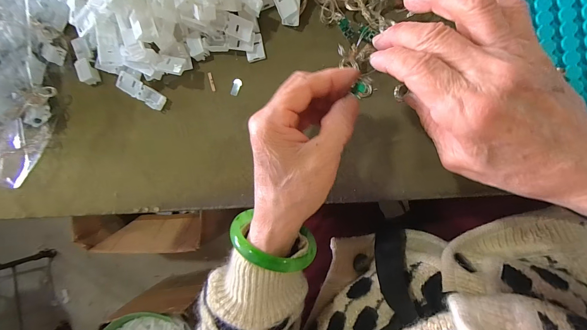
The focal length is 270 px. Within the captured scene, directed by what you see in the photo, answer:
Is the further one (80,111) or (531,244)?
(80,111)

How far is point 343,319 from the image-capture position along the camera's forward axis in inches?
11.52

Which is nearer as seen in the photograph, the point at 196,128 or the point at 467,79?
the point at 467,79

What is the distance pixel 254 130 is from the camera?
0.182m

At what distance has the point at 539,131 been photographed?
0.462ft

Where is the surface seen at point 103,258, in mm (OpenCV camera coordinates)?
(-800, 392, 1148)

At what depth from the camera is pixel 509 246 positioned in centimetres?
29.2

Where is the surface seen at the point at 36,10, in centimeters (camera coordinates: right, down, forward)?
(-28.7, -17.3, 30.6)

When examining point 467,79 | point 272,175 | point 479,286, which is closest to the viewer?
point 467,79

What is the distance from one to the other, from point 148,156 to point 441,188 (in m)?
0.312

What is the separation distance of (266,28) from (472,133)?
230mm

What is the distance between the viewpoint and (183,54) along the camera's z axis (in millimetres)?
288

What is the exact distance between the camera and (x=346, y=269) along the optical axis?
0.316 meters

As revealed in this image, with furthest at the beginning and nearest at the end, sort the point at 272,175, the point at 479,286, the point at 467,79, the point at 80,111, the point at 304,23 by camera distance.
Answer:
the point at 80,111 > the point at 304,23 > the point at 479,286 > the point at 272,175 > the point at 467,79

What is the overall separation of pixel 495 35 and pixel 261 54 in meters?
0.205

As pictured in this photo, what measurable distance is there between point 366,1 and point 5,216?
494mm

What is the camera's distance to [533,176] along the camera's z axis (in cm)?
15.0

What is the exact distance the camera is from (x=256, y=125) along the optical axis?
18.1 centimetres

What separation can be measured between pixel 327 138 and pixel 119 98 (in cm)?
26.9

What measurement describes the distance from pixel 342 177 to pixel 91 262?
133.1 centimetres

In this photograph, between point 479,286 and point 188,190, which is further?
point 188,190

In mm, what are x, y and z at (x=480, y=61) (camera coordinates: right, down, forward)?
(101, -56, 148)

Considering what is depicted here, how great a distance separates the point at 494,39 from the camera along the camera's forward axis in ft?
0.499
